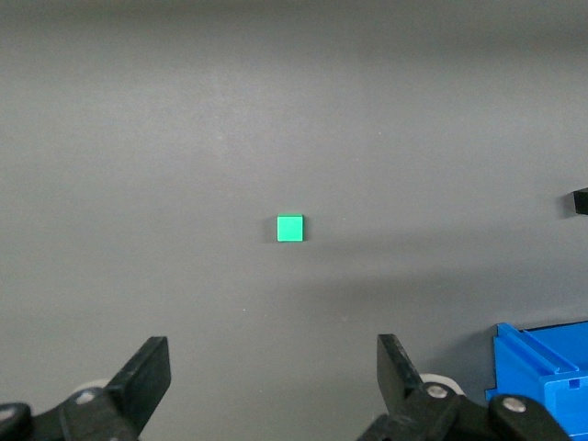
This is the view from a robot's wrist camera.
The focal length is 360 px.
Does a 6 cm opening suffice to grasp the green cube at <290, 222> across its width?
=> yep
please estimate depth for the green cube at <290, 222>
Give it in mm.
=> 515 mm
